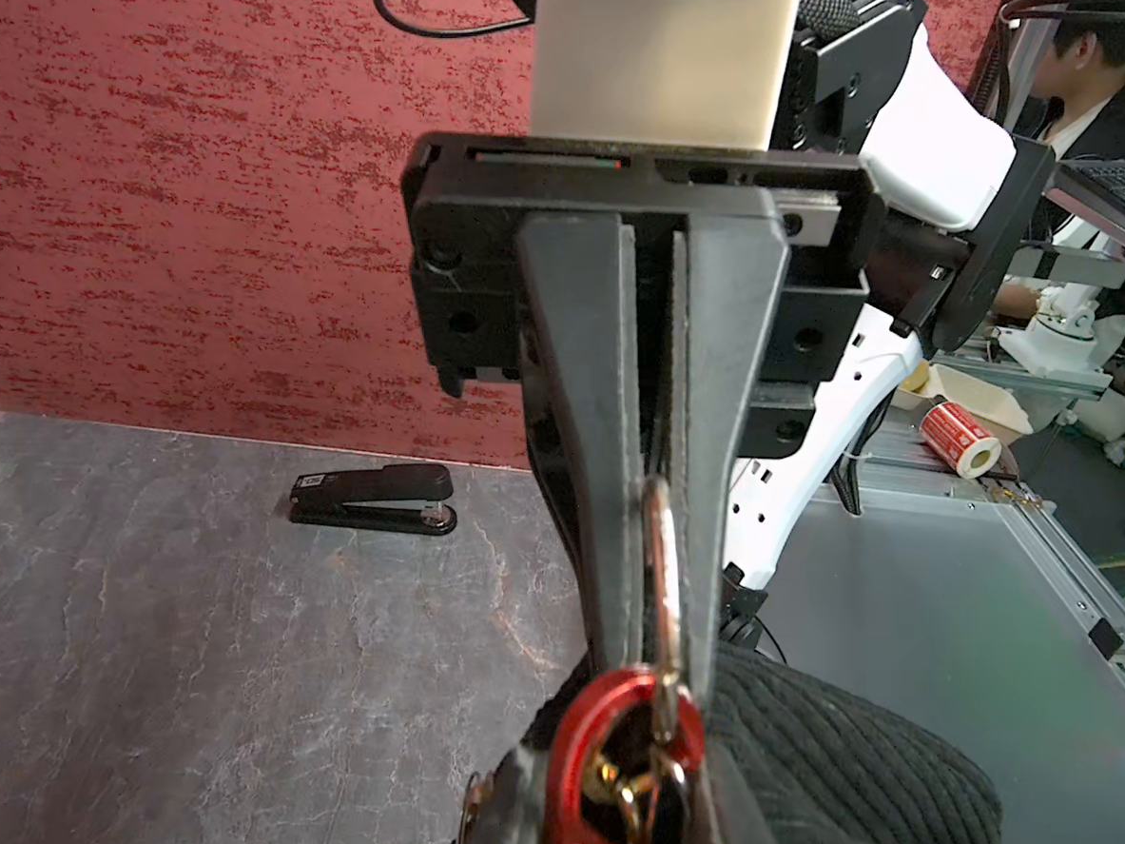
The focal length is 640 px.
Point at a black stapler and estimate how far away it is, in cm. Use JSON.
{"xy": [393, 500], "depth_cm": 61.3}
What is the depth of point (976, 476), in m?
0.876
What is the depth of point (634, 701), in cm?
8.5
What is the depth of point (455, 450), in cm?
78.7
